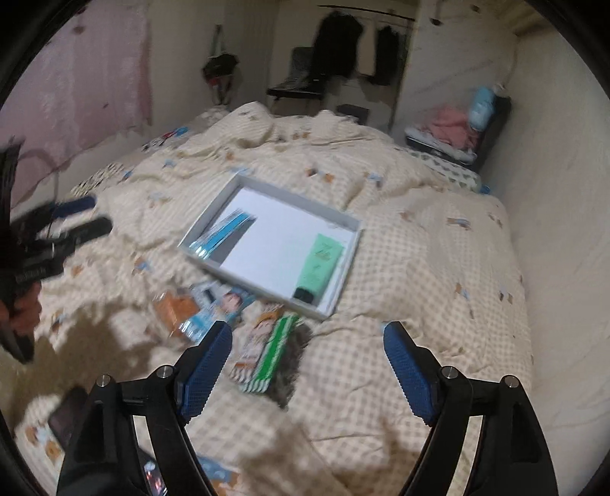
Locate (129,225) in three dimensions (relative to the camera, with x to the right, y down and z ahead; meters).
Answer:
(-0.354, -0.072, 0.366)

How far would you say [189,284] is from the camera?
34.7 centimetres

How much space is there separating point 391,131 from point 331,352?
6.377 ft

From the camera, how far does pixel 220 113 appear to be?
1227 millimetres

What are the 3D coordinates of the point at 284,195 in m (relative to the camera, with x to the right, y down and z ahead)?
(-0.045, -0.127, 0.445)

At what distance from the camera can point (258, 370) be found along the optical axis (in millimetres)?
263

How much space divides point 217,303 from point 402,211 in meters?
0.388

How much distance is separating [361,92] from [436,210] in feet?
6.788

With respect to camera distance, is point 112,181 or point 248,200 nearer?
point 248,200

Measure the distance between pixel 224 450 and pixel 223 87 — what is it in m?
2.326

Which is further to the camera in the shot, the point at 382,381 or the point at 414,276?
the point at 414,276

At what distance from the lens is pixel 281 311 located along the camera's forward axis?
0.351 meters

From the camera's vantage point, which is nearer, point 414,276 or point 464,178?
point 414,276

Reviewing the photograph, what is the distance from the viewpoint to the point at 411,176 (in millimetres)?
608

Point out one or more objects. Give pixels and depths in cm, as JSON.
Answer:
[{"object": "green tube", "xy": [322, 261], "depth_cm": 39.4}, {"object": "green striped packet", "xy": [275, 353], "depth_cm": 27.9}]

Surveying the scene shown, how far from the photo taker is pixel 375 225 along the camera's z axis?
43.4 cm

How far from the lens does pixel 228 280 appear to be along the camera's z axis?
38.0cm

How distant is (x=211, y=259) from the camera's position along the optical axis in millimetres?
380
